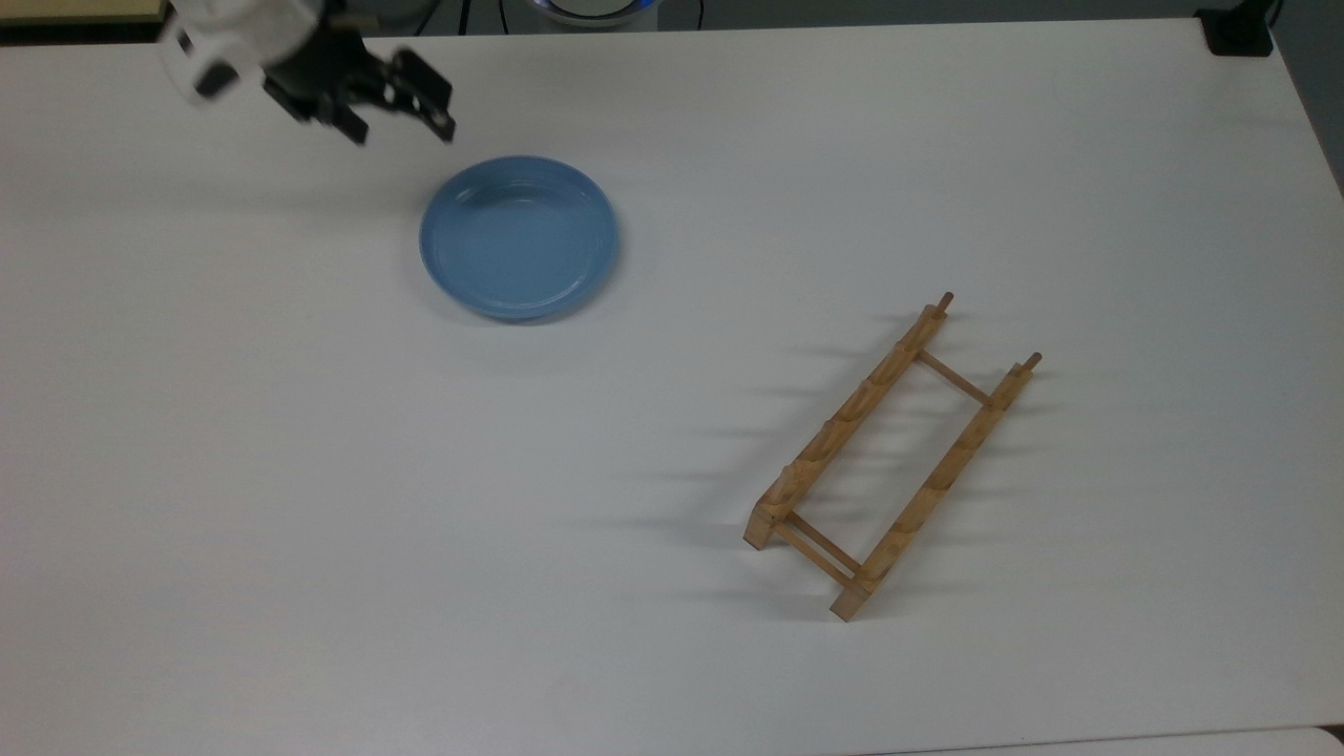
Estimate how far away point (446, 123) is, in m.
0.805
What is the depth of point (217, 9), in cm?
62.3
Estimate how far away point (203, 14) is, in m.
0.627
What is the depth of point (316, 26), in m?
0.686
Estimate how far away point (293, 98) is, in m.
0.791
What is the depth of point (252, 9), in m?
0.632
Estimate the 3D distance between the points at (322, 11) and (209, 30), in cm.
8.3
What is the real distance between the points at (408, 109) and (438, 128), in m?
0.037
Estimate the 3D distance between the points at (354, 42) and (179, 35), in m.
0.120
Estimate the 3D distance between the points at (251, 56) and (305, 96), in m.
0.067
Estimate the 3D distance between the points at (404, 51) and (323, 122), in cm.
12.9
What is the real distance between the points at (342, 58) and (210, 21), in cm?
9.9
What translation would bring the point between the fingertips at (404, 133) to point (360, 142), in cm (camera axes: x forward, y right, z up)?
0.9, -4.3, -0.5
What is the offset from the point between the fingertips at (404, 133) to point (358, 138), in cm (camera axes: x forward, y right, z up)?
0.7, -4.4, -0.2
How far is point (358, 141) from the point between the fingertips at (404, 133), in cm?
4.5
